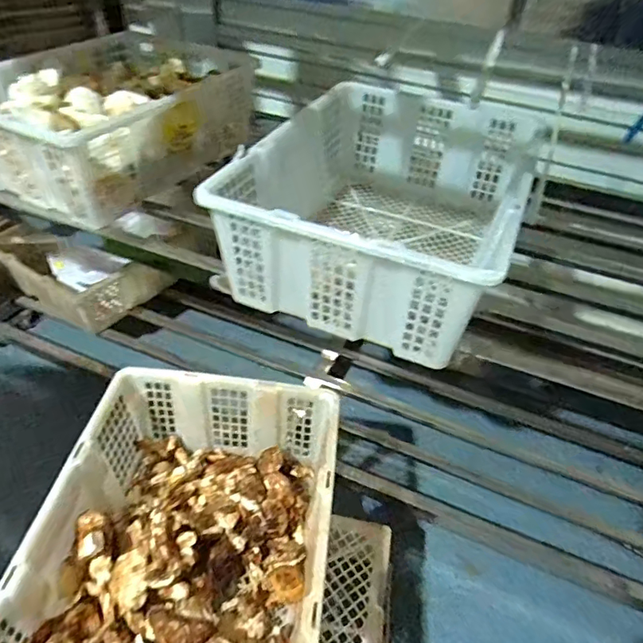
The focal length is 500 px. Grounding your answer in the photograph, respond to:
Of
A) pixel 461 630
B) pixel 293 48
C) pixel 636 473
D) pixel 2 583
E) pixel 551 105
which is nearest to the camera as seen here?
pixel 2 583

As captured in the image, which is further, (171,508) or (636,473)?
(636,473)

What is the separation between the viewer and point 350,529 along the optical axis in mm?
781

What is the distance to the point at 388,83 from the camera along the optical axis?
1.133 metres

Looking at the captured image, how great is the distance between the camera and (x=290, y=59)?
4.105 ft

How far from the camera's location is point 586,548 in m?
0.935

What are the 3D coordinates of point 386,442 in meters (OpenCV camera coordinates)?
(0.138, 0.257, 1.065)

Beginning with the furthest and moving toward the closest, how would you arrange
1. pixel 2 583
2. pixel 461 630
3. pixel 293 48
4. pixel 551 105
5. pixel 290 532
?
pixel 293 48
pixel 551 105
pixel 461 630
pixel 290 532
pixel 2 583

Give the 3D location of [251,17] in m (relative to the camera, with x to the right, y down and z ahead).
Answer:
(-0.172, -0.750, 1.230)

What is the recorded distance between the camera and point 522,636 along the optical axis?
2.769 feet

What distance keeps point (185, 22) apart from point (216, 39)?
86 mm

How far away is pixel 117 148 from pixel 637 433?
1.129 m

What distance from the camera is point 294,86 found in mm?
1289

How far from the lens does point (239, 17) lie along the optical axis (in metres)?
1.235

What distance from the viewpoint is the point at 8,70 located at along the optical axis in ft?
2.922

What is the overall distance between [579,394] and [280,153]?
83.6cm

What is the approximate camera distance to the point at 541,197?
111.6 centimetres

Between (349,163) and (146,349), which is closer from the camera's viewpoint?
(349,163)

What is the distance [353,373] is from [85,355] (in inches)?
25.30

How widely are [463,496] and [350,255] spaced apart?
26.70 inches

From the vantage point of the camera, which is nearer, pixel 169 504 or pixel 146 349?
pixel 169 504

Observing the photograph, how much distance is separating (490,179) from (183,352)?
809 mm

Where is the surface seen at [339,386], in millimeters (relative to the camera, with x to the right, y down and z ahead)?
(42, 152, 1169)
